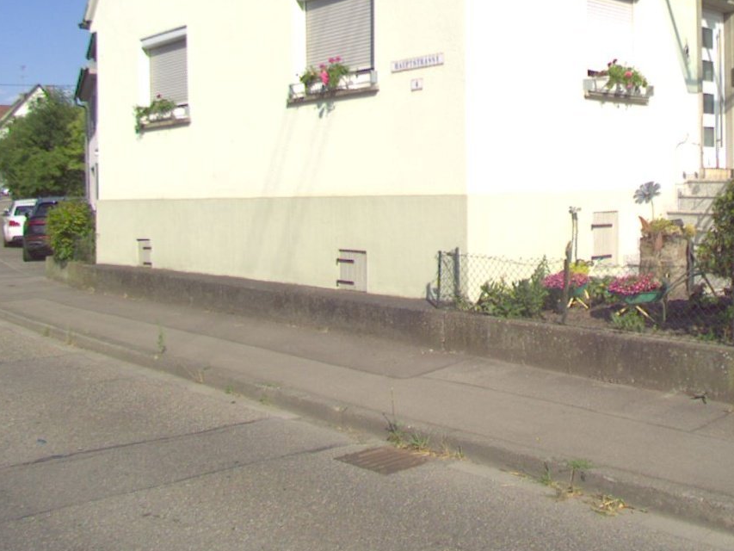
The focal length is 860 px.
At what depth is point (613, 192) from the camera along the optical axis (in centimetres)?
939

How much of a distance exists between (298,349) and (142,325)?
13.0 ft

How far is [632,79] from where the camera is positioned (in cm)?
960

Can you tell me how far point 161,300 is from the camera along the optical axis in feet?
42.5

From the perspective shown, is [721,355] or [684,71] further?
[684,71]

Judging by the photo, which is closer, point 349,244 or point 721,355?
point 721,355

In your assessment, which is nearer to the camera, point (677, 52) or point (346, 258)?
point (346, 258)

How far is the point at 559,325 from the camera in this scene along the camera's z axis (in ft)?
23.9

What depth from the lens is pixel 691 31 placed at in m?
10.2

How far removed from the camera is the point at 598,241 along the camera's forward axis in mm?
9128

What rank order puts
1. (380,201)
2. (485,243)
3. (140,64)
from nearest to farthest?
(485,243)
(380,201)
(140,64)

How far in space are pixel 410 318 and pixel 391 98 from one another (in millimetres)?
2172

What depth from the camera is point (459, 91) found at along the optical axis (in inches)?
311

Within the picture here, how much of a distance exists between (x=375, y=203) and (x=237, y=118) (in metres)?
2.99

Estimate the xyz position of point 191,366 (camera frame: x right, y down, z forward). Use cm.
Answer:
(-189, 95, 992)

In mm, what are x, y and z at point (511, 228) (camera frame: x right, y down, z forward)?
(1417, -439, 8283)

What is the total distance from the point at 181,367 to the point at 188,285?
2.46 metres

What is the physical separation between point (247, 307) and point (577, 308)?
483 centimetres

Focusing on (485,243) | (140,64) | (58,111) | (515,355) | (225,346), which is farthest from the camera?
(58,111)

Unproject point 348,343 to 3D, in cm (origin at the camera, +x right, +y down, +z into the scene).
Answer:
(-16, 66, 884)

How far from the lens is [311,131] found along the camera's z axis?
9781 mm

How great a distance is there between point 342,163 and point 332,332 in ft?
5.83

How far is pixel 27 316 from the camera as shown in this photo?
1605 centimetres
